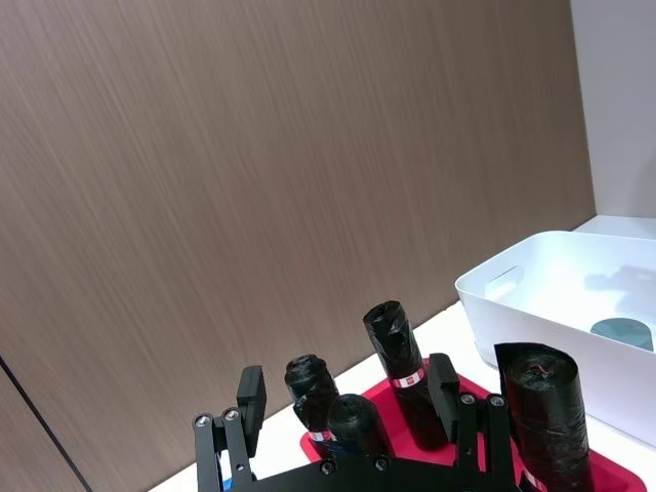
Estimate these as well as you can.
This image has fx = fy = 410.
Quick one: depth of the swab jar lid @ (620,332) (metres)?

The camera is 0.380 m from the swab jar lid @ (620,332).

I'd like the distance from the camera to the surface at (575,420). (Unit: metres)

I'd estimate 0.258 m.

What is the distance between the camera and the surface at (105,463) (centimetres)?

The surface at (105,463) sits about 48.5 cm away.

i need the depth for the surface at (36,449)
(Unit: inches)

Maybe 17.8 in.

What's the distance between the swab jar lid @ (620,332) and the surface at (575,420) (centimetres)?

Looks like 17.2 cm.

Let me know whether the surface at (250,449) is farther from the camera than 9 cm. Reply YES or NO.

YES

